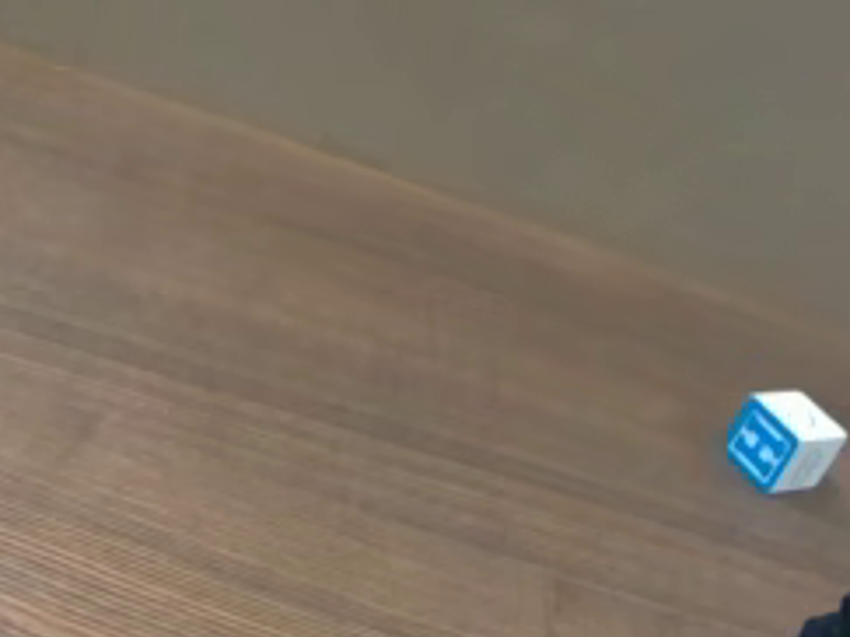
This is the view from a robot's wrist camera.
In normalised coordinates running from -1 at the left edge to +1 at the right edge, is the blue-marked cube at 788,439's horizontal coordinate positive or negative?
Positive

Which side of the blue-marked cube at 788,439 do I nudge, right or left, so it ends up farther from the middle of the image?
Left

